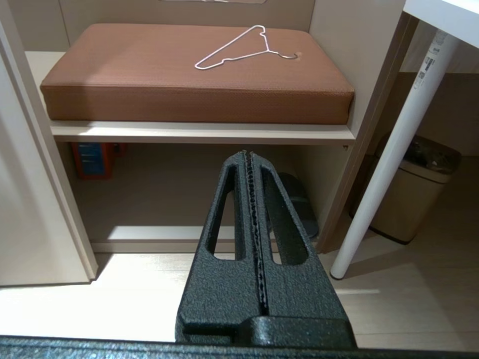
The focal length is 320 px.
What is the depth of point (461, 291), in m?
0.881
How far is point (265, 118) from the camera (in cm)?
73.4
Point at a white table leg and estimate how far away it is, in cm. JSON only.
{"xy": [443, 45], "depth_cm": 49.9}
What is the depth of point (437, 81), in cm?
53.3
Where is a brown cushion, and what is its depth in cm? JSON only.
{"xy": [124, 78], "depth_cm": 69.2}
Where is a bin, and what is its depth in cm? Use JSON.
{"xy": [430, 162], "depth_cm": 84.4}
